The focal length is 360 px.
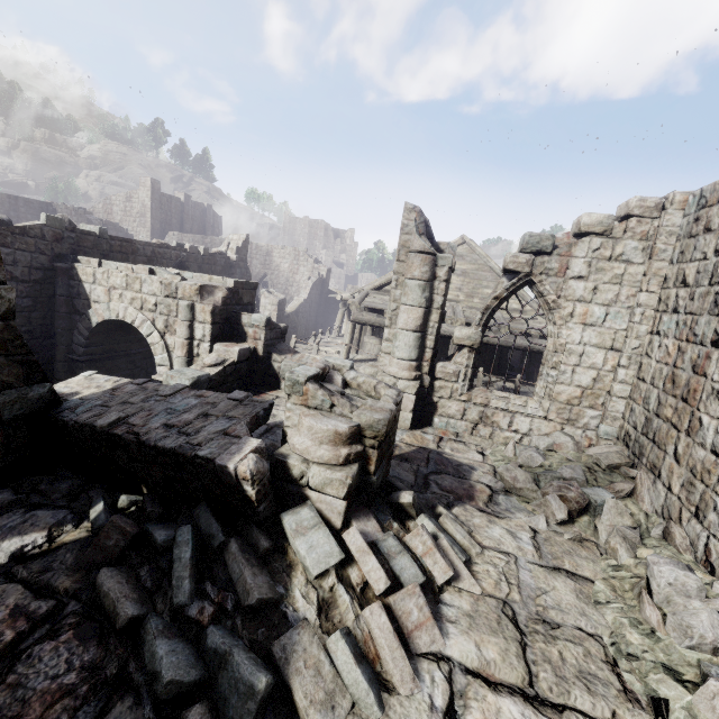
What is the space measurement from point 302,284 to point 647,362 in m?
30.6

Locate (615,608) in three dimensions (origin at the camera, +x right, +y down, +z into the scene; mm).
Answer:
(3010, 2931, 4234)

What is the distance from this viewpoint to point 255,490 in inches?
142

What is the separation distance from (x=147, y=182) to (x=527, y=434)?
42.8 meters

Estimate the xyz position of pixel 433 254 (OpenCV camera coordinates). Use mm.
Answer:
(1733, -2474, 8469)

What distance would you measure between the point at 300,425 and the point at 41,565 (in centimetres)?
300

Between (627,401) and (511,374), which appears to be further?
(511,374)

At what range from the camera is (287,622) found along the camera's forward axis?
3209 millimetres

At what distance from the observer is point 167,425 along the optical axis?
4566mm

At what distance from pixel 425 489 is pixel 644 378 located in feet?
17.0

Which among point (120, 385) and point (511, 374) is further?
point (511, 374)

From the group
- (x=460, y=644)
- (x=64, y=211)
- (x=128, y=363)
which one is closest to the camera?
(x=460, y=644)

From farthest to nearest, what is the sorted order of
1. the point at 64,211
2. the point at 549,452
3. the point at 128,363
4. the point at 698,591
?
the point at 64,211, the point at 128,363, the point at 549,452, the point at 698,591

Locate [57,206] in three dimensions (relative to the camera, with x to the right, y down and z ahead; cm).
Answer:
(-2381, -1210, 2838)

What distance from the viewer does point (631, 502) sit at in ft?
20.4

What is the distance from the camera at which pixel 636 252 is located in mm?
7691

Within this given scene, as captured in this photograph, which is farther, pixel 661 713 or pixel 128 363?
pixel 128 363

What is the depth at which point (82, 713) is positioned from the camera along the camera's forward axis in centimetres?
259

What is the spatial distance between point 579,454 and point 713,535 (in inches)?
106

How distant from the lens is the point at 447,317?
49.2ft

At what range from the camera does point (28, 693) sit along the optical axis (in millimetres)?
2666

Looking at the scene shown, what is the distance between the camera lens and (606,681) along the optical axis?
3.42 meters

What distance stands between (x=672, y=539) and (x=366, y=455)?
4.91m
